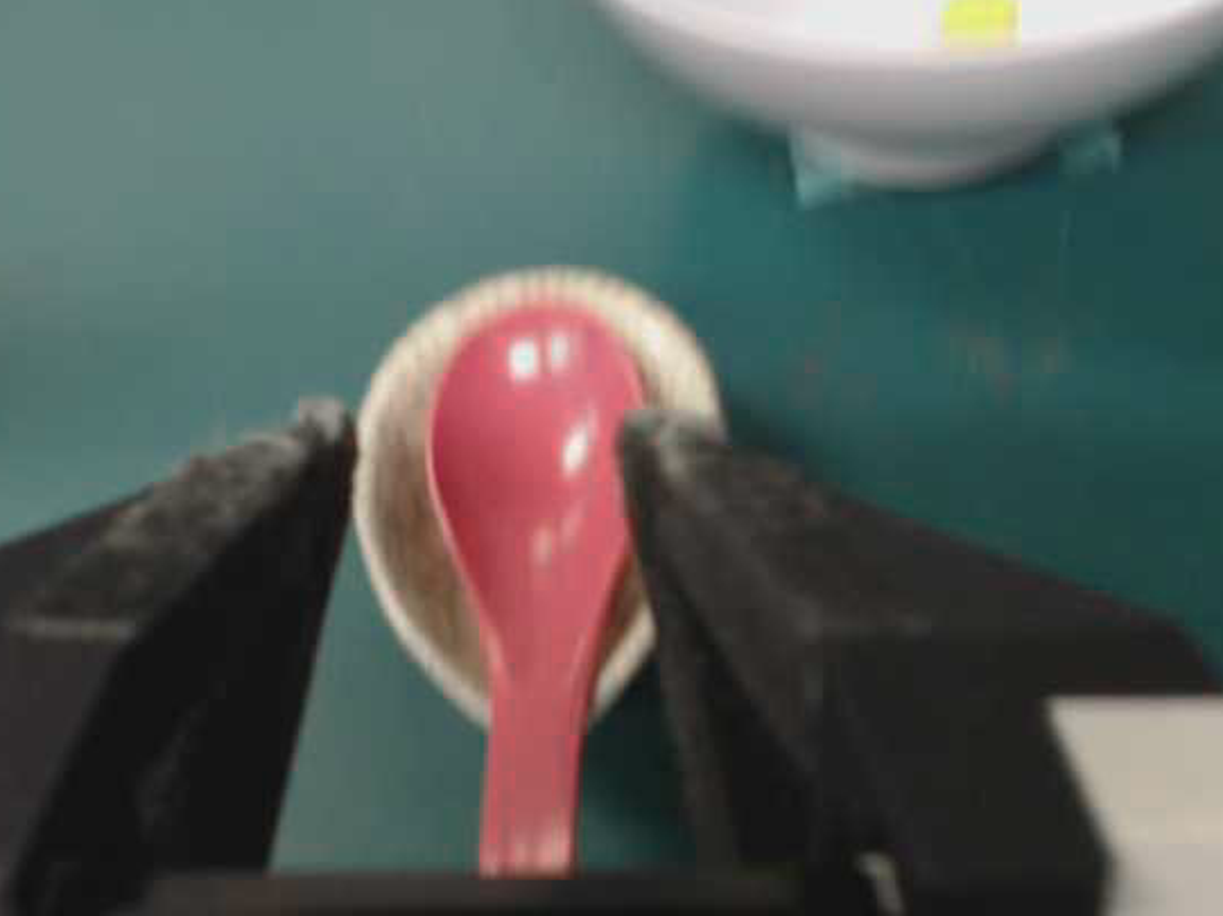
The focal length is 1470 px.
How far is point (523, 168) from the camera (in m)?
0.33
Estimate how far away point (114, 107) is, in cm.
37.9
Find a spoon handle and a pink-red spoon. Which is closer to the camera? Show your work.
Spoon handle: pixel (539, 718), depth ≈ 20.4 cm
Pink-red spoon: pixel (539, 394), depth ≈ 25.0 cm
Comparison: 20.4 < 25.0
Closer to the camera: spoon handle
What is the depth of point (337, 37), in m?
0.38
